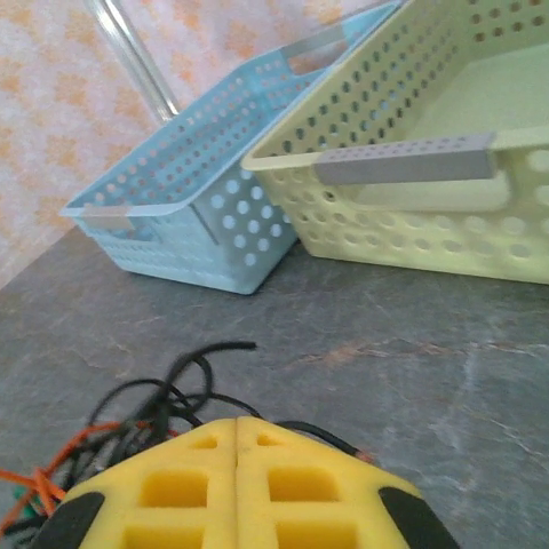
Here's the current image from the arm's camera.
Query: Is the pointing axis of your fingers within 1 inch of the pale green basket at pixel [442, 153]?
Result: nope
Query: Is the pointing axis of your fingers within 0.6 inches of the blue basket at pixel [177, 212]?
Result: nope
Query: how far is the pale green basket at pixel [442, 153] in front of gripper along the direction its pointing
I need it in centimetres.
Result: approximately 9.7 centimetres
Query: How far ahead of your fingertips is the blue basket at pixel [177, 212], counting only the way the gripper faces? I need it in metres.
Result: approximately 0.183 metres
